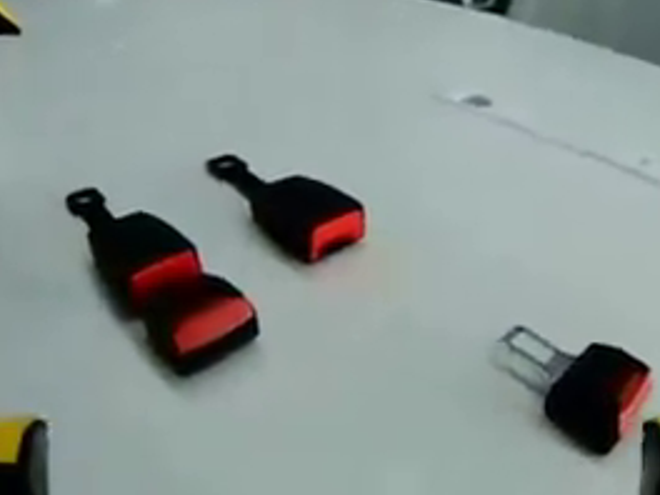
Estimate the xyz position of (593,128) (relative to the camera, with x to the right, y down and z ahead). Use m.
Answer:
(0.323, -0.138, 0.574)

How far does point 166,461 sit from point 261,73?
523 millimetres

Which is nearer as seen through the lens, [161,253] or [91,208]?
[161,253]

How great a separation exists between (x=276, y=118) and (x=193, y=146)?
99mm

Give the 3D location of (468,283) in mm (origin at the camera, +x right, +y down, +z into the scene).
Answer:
(89, 24, 333)

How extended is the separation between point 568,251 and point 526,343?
4.45 inches

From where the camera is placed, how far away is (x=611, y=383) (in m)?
0.230

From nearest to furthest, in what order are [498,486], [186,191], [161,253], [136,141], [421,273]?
1. [498,486]
2. [161,253]
3. [421,273]
4. [186,191]
5. [136,141]

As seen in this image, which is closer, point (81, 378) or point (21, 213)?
point (81, 378)

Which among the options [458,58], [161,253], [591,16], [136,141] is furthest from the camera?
[591,16]

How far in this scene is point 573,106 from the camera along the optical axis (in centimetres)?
62.8

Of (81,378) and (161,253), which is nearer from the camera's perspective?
(81,378)

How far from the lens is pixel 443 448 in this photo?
0.767 feet

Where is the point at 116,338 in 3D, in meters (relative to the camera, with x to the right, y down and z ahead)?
(-0.117, 0.052, 0.272)

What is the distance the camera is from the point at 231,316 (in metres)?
0.260

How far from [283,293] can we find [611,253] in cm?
25.0

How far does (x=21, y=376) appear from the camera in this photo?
0.241 metres

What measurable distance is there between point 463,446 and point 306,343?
10.1 centimetres

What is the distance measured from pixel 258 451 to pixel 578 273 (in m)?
0.249

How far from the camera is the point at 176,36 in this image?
776 mm

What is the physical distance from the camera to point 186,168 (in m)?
0.428

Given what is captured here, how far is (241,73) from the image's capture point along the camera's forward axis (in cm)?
62.9

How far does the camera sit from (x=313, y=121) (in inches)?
20.56
